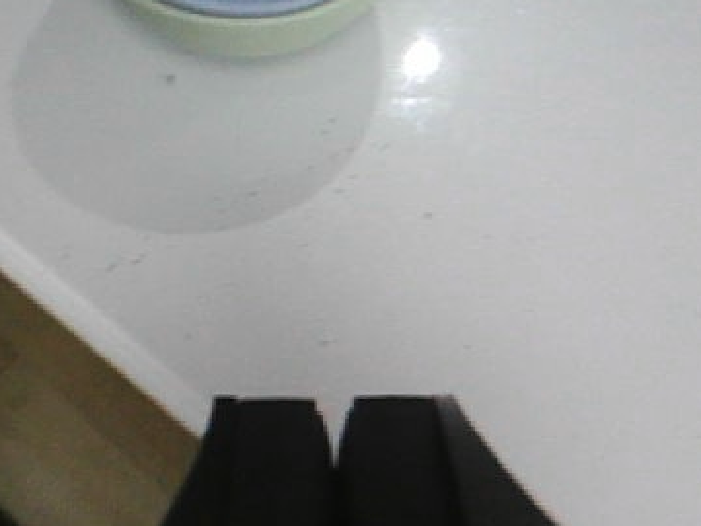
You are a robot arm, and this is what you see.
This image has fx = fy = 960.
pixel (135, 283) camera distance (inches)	13.3
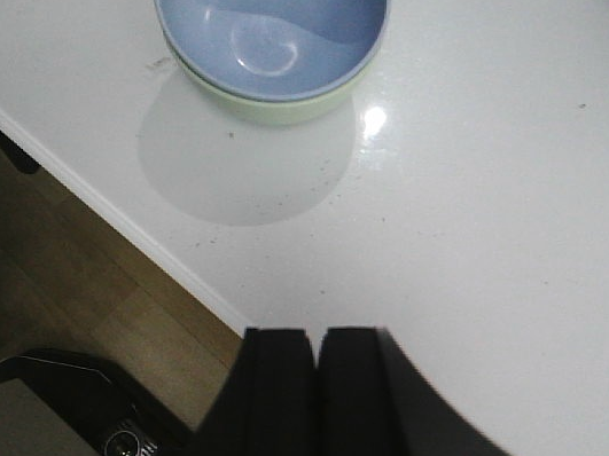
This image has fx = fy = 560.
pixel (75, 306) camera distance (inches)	45.0
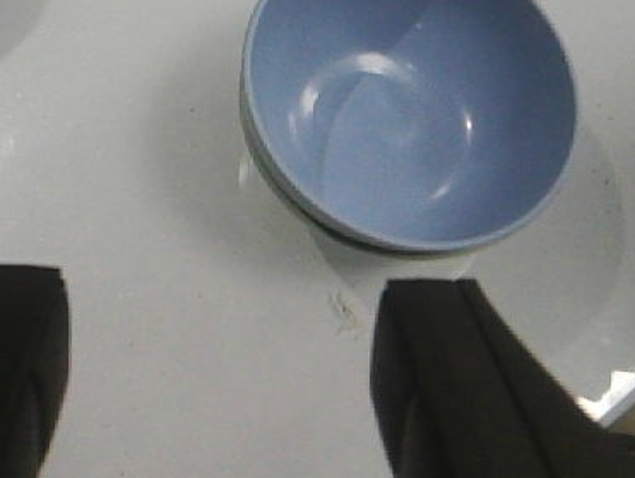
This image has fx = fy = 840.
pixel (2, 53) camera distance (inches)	15.3
